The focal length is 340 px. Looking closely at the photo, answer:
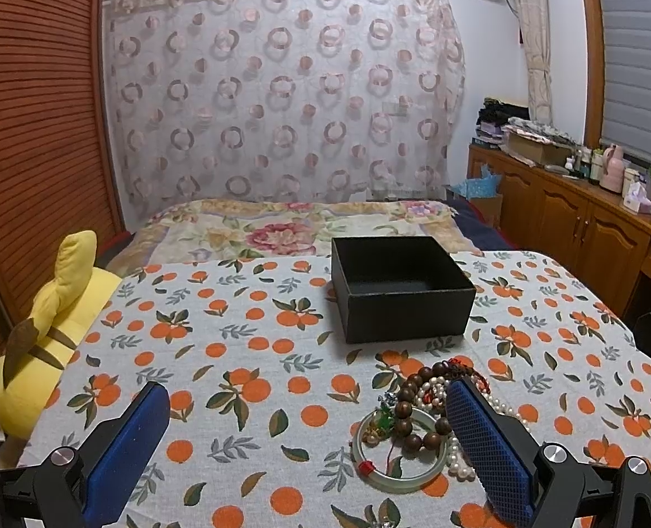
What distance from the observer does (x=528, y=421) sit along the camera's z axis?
0.759 ft

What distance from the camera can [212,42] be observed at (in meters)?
1.707

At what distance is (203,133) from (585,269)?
2241mm

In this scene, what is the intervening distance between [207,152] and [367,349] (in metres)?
2.036

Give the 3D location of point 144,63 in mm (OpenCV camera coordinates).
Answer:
(-1108, -1289, 1672)

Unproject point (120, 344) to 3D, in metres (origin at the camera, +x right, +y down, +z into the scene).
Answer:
(-0.214, 0.082, 0.308)

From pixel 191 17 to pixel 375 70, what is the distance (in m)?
1.205

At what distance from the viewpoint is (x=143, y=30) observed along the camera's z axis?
5.152ft

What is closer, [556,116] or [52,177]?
[52,177]

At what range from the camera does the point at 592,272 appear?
121.4cm

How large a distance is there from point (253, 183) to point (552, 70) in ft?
7.138

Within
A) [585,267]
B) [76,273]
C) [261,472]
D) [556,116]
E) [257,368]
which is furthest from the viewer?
[556,116]

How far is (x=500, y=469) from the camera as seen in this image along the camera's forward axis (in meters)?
0.067

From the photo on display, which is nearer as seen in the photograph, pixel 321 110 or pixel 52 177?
pixel 52 177

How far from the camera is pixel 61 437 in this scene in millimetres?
195

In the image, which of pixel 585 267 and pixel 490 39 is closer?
pixel 585 267

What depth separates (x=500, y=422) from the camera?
77mm

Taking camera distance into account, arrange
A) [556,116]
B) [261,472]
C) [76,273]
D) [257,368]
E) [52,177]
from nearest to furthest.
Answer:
[261,472]
[257,368]
[76,273]
[52,177]
[556,116]

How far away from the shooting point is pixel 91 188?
983mm

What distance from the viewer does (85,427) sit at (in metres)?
0.211

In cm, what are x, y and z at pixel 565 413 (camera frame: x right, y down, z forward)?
(21.8, 12.9, 23.2)

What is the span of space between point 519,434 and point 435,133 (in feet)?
7.684

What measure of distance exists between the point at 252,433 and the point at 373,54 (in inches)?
87.37
